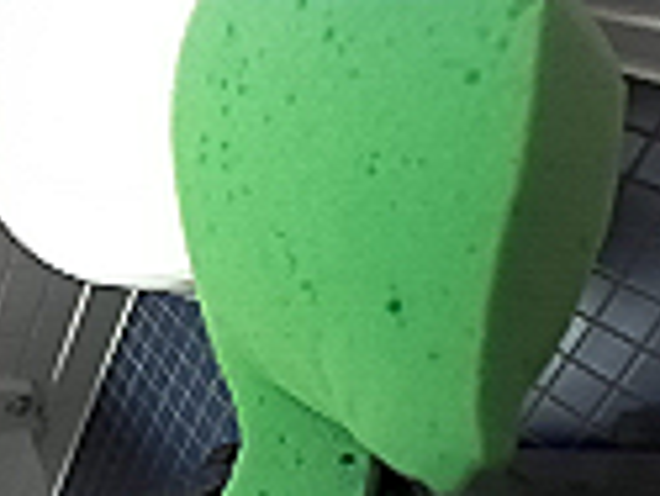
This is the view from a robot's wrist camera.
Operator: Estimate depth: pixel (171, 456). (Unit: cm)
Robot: Maybe 96.7 centimeters.
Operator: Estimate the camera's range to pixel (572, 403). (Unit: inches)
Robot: 20.7 inches.
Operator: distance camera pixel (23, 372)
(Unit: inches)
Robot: Pixel (23, 372) sits about 39.0 inches away.
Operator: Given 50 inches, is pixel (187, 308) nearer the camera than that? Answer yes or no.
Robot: yes
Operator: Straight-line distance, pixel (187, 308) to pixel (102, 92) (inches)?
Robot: Somewhere around 30.5 inches.
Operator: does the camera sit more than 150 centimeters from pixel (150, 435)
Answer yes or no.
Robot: no
